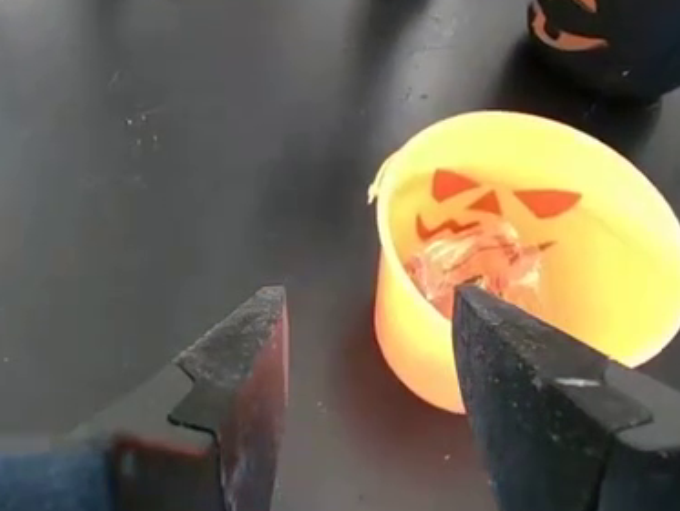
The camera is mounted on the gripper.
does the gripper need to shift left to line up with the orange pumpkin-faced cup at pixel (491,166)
nope

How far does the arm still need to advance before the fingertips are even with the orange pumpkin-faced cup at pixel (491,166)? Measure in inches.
9.0 in

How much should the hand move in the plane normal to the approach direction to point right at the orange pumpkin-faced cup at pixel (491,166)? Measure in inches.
right by 3.6 in, down by 1.3 in

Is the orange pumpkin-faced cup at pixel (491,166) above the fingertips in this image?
yep

